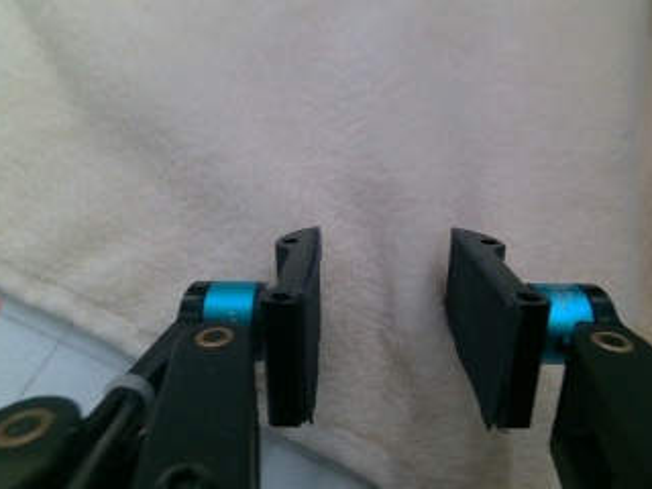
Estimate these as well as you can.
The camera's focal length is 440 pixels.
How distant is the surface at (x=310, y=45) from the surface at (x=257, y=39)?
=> 0.021 m.
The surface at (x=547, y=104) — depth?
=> 0.154 m.
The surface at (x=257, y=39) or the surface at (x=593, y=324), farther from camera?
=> The surface at (x=257, y=39).
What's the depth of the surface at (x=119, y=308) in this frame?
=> 0.118 m.
